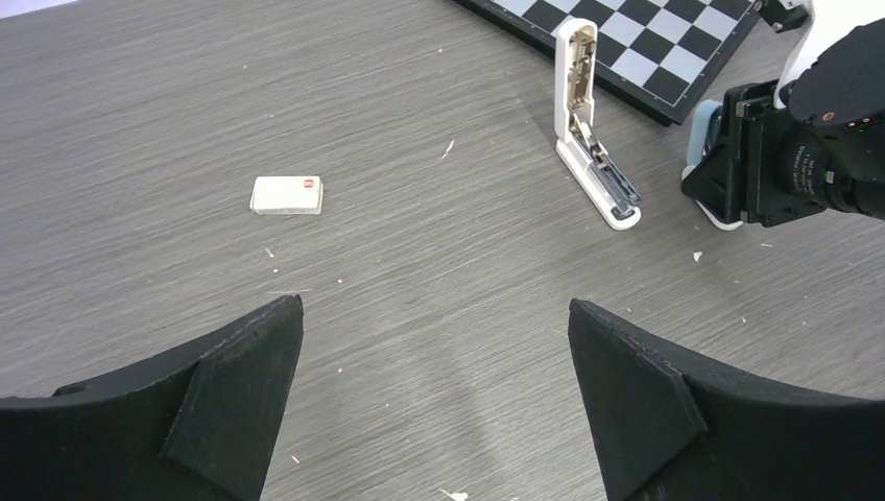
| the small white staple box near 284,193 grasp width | 3.3 centimeters |
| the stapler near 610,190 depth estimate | 38.3 centimeters |
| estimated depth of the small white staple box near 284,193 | 38.7 centimeters |
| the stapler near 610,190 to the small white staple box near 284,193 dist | 27.9 centimeters |
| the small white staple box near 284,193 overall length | 6.0 centimeters |
